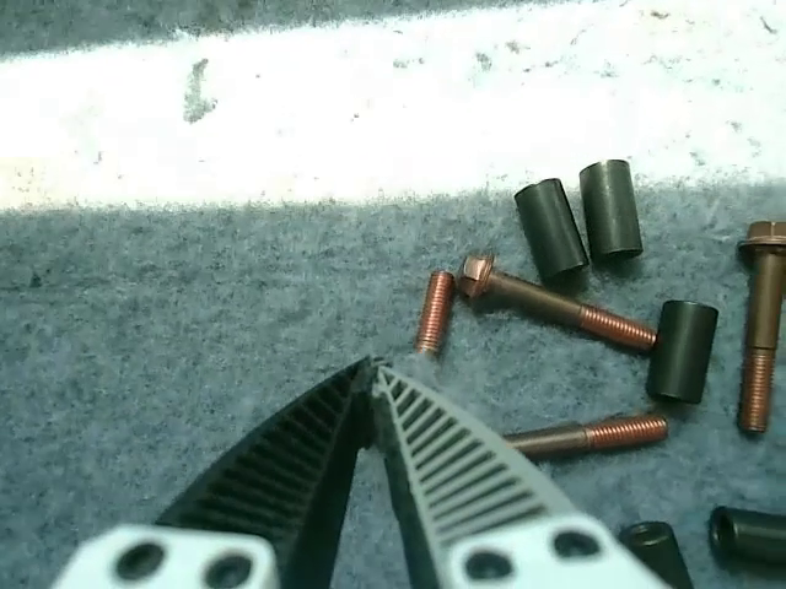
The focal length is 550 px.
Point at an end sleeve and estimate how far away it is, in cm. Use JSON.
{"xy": [683, 351], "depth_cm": 19.1}
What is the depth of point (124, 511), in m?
0.208
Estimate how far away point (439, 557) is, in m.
0.076
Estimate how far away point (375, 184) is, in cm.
22.0
